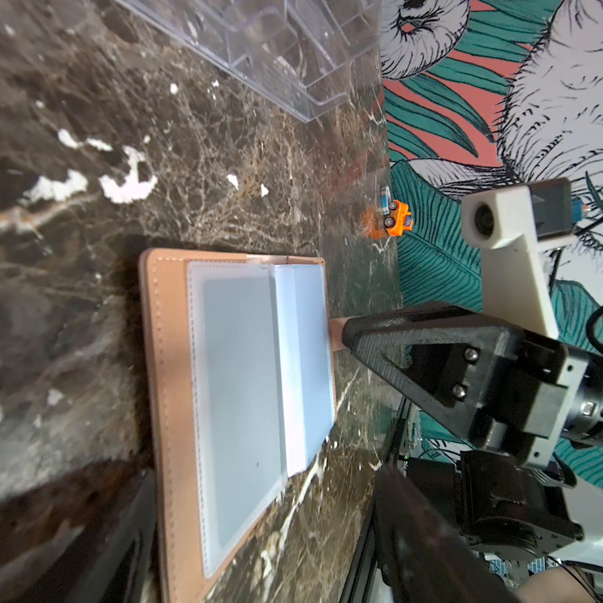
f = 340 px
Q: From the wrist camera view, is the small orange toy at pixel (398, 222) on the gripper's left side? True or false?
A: False
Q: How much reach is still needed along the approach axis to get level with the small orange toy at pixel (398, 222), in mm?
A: 403mm
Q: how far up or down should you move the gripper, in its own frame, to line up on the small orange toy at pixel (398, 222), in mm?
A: Down by 45mm
